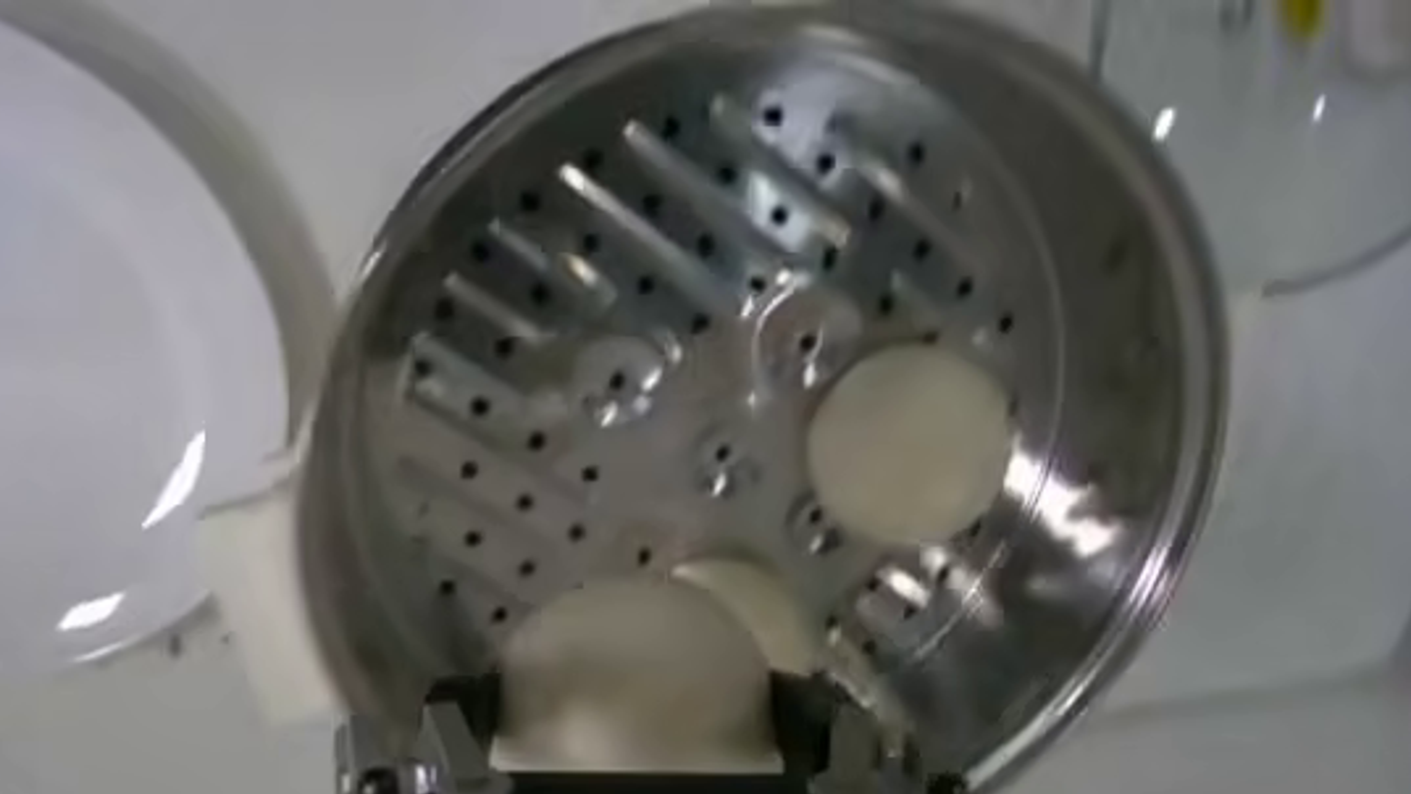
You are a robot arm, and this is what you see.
<question>What gripper opening do I need for the round cream-white dough bun located at (913,432)?</question>
<answer>0.074 meters</answer>
<question>What's the range from the camera to the round cream-white dough bun located at (913,432)?</question>
<answer>0.322 meters</answer>
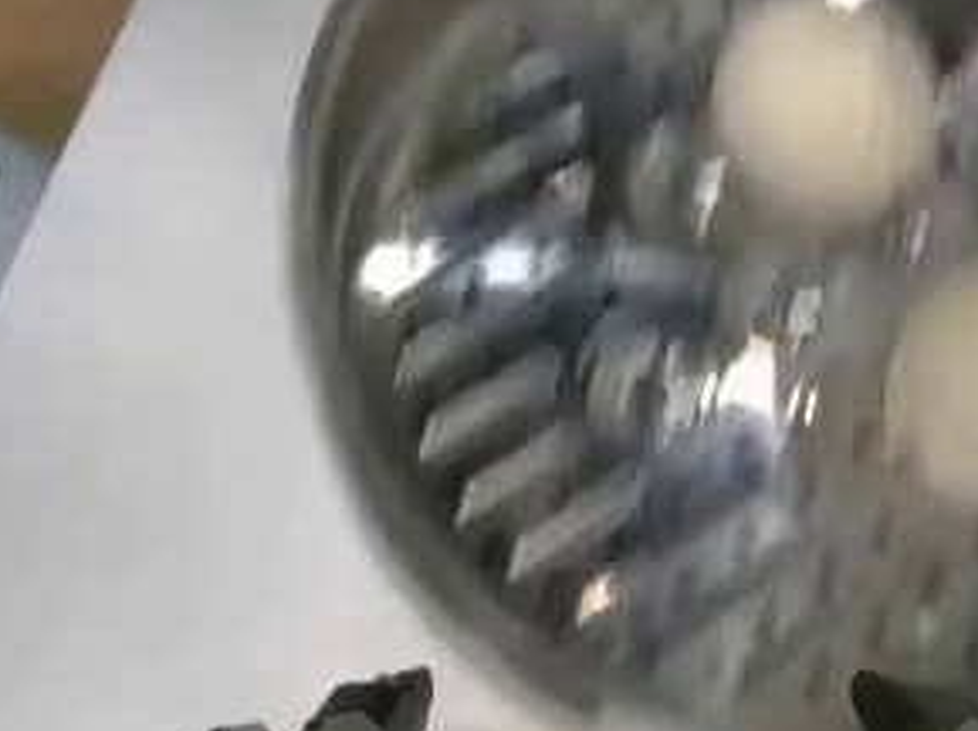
<question>What's the range from the camera to the round cream-white dough bun located at (827,86)?</question>
<answer>0.355 meters</answer>
